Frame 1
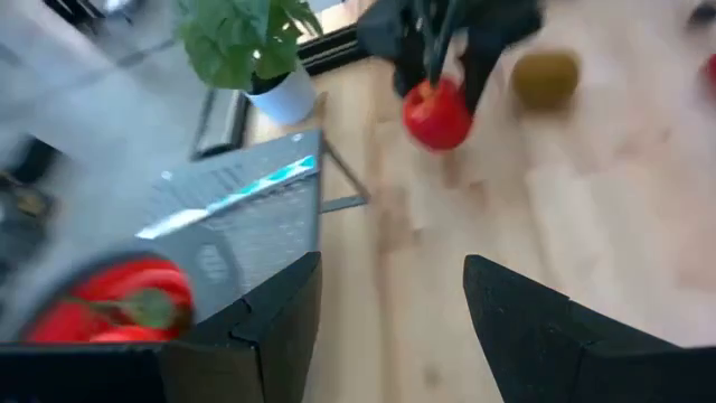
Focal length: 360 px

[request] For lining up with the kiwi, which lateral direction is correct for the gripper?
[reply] right
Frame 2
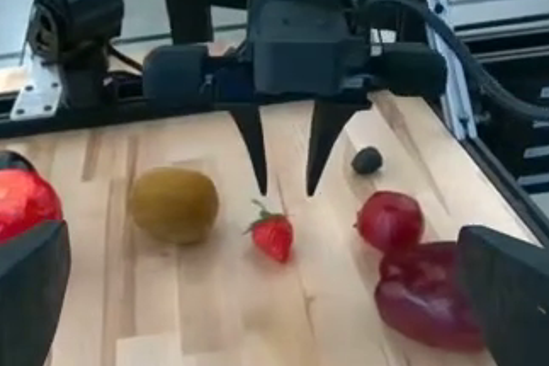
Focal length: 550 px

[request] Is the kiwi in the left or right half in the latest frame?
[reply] left
